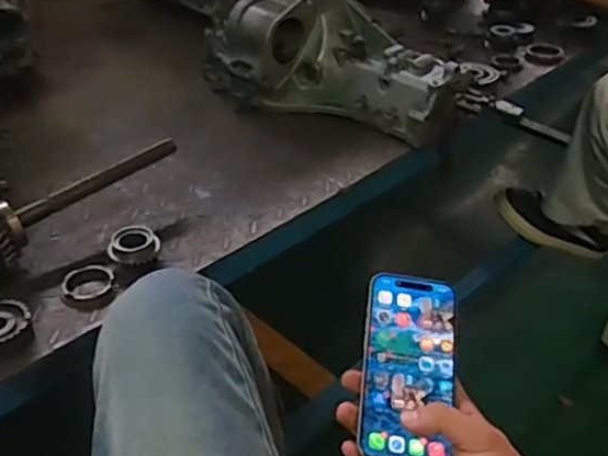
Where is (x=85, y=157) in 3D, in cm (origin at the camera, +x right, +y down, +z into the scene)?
(-28.9, -9.3, 85.0)

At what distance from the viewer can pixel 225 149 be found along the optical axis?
86.5 cm

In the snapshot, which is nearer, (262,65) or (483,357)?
(262,65)

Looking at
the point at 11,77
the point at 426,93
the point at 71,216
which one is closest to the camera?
the point at 71,216

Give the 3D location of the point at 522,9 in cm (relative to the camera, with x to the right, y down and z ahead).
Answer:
(45.2, -45.2, 135.3)

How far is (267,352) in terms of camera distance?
5.023ft

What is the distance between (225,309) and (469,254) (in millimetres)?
1579

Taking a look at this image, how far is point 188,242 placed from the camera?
27.54 inches

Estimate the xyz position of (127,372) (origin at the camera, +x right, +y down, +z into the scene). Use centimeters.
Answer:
(-13.7, 11.2, 50.4)

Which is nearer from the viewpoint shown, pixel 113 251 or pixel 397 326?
pixel 397 326

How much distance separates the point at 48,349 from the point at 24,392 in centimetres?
4.4

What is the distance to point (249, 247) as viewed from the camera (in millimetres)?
708

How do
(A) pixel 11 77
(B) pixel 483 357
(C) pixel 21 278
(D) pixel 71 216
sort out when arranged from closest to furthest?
(C) pixel 21 278, (D) pixel 71 216, (A) pixel 11 77, (B) pixel 483 357

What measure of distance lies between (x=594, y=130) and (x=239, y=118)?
0.624 meters

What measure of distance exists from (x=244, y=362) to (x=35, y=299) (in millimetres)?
239

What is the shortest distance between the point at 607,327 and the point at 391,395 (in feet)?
3.703

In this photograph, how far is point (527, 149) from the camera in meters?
2.256

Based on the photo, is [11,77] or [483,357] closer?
[11,77]

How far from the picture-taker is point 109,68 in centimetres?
111.1

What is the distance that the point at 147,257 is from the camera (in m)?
0.662

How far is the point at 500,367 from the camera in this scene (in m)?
1.358

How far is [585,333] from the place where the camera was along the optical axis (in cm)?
142.8

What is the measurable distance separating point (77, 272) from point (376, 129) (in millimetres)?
453
